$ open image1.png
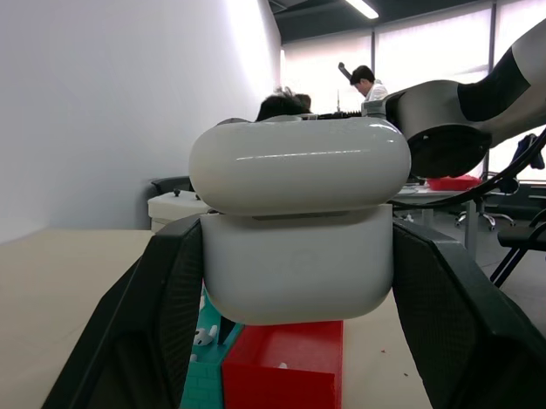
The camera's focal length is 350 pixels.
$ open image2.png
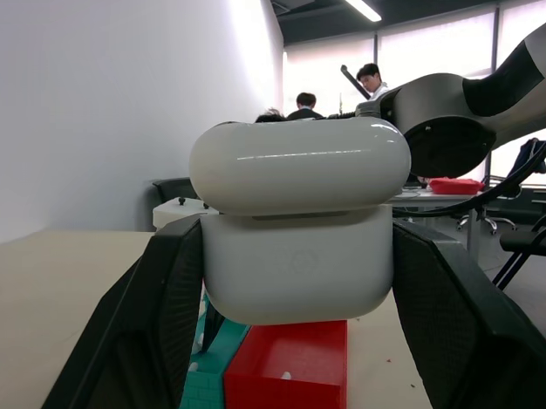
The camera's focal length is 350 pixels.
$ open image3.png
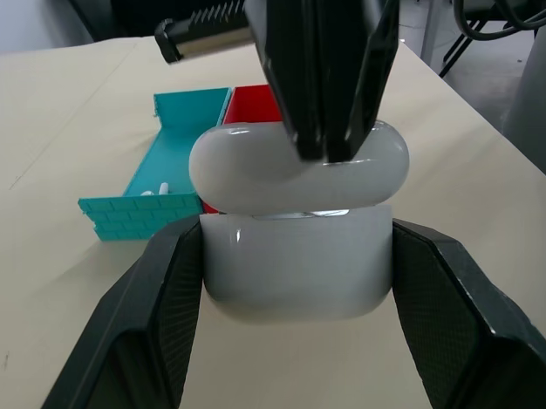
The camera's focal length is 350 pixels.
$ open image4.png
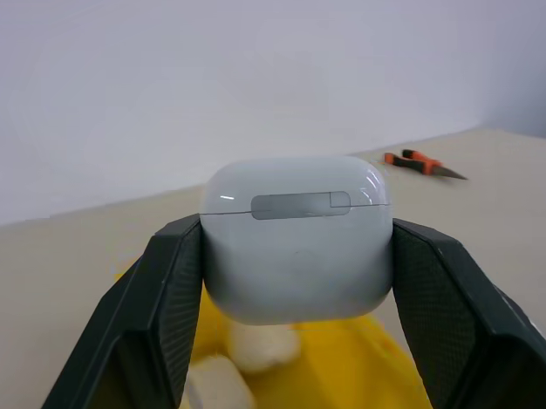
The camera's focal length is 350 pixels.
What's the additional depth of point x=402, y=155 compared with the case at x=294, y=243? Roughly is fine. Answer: Just about 599 mm.
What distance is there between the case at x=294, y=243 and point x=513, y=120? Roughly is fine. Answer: About 1010 mm apart.
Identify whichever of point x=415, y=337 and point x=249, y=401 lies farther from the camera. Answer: Point x=249, y=401 lies farther out.
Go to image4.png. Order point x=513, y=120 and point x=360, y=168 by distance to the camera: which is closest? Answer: Going with point x=360, y=168.
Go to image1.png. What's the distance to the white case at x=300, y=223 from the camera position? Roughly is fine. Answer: The camera is 87 mm from the white case at x=300, y=223.
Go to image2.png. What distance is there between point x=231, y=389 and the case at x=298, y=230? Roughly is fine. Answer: I'd say 164 mm.
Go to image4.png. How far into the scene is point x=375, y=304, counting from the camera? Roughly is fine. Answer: Depth: 91 mm.
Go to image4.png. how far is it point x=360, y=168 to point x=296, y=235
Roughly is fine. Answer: Roughly 24 mm in a straight line.
